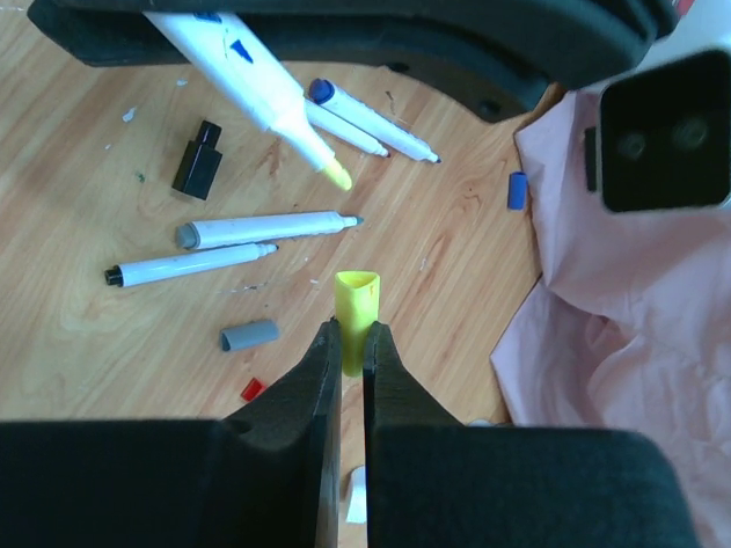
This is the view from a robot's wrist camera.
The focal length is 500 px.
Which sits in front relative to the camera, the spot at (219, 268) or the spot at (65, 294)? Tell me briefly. Looks like the spot at (65, 294).
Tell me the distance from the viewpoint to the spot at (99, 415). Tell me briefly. Roughly 23.5 centimeters.
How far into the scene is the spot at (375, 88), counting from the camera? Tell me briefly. The spot at (375, 88) sits about 28.4 centimeters away.
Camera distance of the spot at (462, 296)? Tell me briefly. Approximately 41.0 centimeters.
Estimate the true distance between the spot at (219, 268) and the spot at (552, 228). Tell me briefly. Roughly 30.4 centimeters.
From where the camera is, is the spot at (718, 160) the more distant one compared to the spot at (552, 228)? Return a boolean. false
